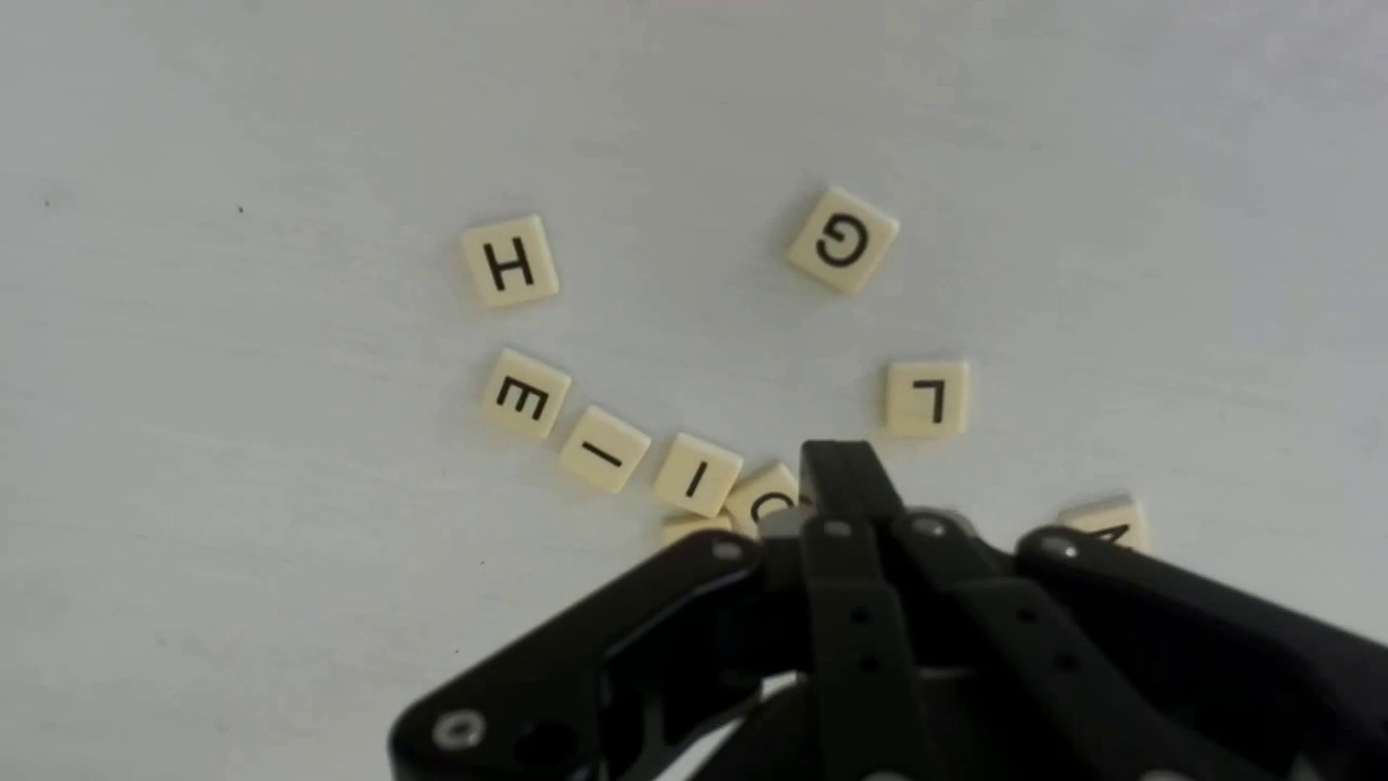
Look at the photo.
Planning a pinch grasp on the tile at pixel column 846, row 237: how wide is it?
1.9 cm
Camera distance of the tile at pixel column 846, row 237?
17.7 cm
